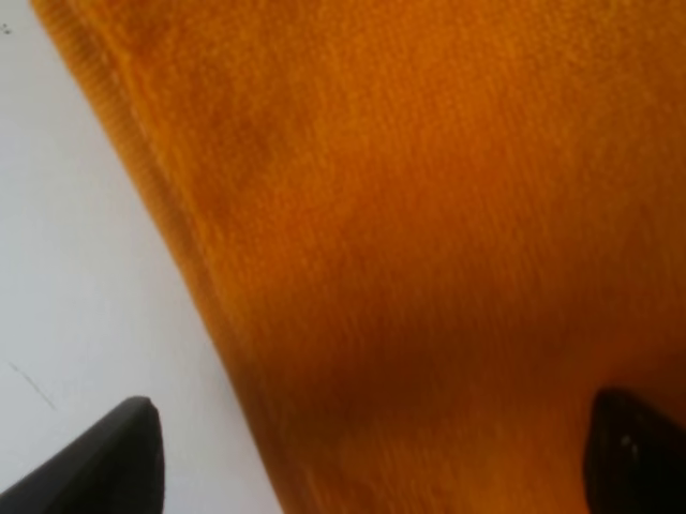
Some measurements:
I'd like the distance from the camera to pixel x=35, y=243.
A. 20.2 cm
B. 14.0 cm
B
What's the distance from my viewpoint to pixel x=213, y=477?
A. 66.0 cm
B. 31.4 cm
C. 14.9 cm
C
What depth would a depth sensor at the camera report for pixel x=80, y=499?
A. 8.3 cm
B. 4.8 cm
C. 24.2 cm
D. 14.1 cm
A
How distant is pixel x=42, y=236 from pixel x=213, y=477?
A. 6.5 cm
B. 9.4 cm
A
Not the pixel distance, the real one: how far is pixel x=645, y=463 from pixel x=160, y=274?
A. 9.7 cm
B. 31.3 cm
C. 17.5 cm
A
For the log: distance between pixel x=55, y=444 and pixel x=80, y=499?
A. 7.5 cm
B. 13.4 cm
C. 2.4 cm
D. 4.2 cm
A
what is distance of pixel x=645, y=463 to the camera
A. 9.3 cm
B. 17.3 cm
A
